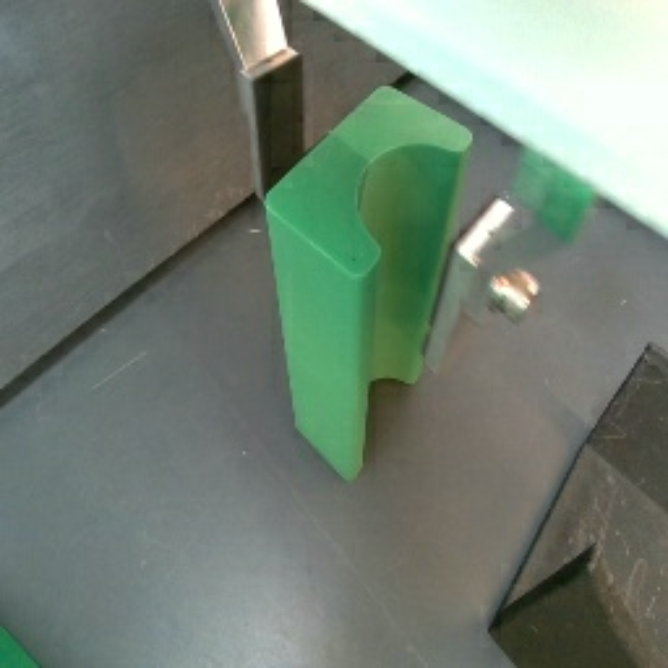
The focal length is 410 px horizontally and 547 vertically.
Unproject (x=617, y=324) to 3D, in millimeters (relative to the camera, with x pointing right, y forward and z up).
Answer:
(155, 216, 5)

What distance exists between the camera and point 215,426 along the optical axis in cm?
19.5

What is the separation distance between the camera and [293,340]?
0.529 ft

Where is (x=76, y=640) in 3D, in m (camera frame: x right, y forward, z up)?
(-0.096, 0.155, -0.088)

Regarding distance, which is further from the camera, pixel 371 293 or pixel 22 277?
pixel 22 277

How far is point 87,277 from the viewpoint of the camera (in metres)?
0.21

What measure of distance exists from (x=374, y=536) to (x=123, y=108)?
0.680 feet

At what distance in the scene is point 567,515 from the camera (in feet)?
0.54

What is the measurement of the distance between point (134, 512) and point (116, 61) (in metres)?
0.17

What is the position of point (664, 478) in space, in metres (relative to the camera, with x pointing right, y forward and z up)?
(0.137, 0.165, -0.043)

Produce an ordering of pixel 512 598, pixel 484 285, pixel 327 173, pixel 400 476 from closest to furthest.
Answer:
pixel 484 285, pixel 327 173, pixel 512 598, pixel 400 476

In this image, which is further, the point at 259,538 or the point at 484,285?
the point at 259,538

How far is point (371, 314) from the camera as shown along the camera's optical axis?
0.13 m

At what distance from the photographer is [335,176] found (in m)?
0.13

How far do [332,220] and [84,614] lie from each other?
150mm

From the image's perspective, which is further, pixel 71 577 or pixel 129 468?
pixel 129 468

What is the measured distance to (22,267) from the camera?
0.20 m

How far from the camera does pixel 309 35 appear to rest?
272 mm

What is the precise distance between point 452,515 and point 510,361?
0.231 ft

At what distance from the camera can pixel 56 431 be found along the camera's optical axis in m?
0.20

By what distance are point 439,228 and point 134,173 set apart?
0.17 m

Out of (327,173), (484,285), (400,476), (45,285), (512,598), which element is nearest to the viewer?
(484,285)

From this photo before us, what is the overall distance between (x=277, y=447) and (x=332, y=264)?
92mm
